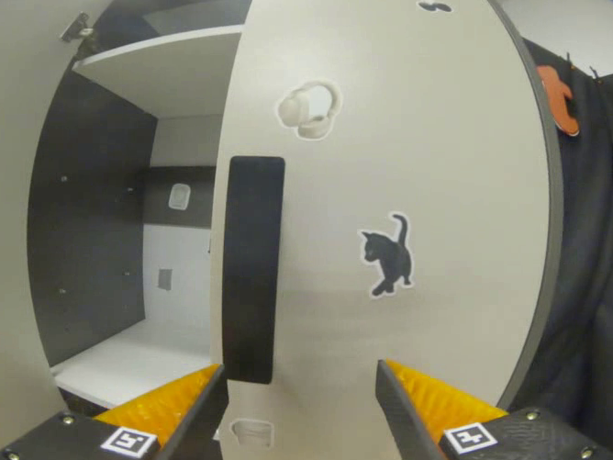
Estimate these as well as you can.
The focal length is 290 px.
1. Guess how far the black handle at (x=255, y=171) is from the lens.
Approx. 5.6 inches.
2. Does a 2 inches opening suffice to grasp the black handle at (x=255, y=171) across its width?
Yep.
